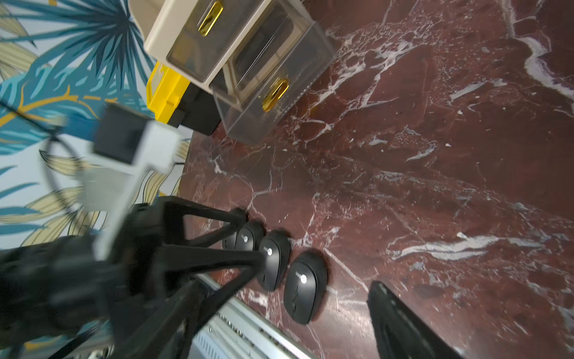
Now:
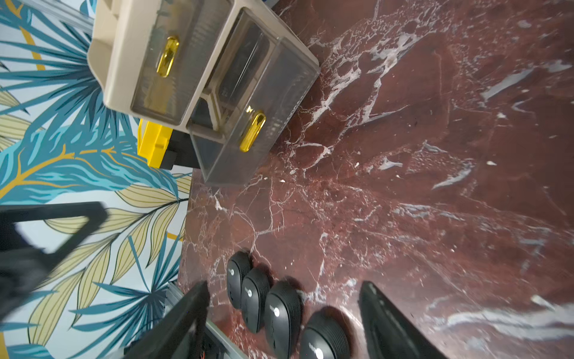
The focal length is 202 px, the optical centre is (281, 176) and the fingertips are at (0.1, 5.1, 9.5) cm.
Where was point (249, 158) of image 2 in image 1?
[265, 120]
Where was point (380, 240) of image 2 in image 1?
[362, 198]
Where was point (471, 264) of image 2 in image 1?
[423, 214]
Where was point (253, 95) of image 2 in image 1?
[276, 67]
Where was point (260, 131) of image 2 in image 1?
[281, 96]
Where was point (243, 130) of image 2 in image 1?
[267, 93]
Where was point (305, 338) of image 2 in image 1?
[293, 270]
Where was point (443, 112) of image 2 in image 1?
[422, 106]
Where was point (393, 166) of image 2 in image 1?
[380, 143]
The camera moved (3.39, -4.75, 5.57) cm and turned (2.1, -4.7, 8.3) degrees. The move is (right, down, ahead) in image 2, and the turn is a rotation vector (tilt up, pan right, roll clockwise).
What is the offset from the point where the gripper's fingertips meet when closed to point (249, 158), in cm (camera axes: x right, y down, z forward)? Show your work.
In image 1: (265, 120)
Lens distortion: small, but non-square pixels can throw off triangulation
Estimated depth ≈ 26.9 cm
Right of the camera = (x - centre x) · depth / focal length = (249 - 281) · 26.9 / 202 = -4.3 cm
Down from the camera = (y - centre y) · depth / focal length = (158 - 176) · 26.9 / 202 = -2.4 cm
From the fingertips = (right, down, depth) - fingertips = (-4.3, -2.4, 26.9) - (0.1, 5.1, 9.5) = (-4.4, -7.5, 17.4) cm
Would the fingertips close on that exact spot? no
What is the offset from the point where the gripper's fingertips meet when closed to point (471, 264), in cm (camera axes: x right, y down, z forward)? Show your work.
In image 1: (423, 214)
Lens distortion: small
Without the rotation = (423, 214) rotated by (-2.1, 4.7, -8.3) degrees = (455, 201)
Disparity in y = 201 - 264 = -63 px
Pixels from centre = 201 - 176 = 25 px
Depth = (focal length · move down - pixels from centre · move ahead) / disparity = (202 · (-4.75) - 25 · 5.57) / (-63) = (-959.5 - 139.25) / (-63) = -1098.75 / (-63) = 17.4 cm
Right of the camera ≈ 16.4 cm
Down from the camera ≈ 7.2 cm
From the fingertips = (right, down, depth) - fingertips = (16.4, 7.2, 17.4) - (0.1, 5.1, 9.5) = (16.3, 2.1, 7.9) cm
Would the fingertips close on that exact spot? no
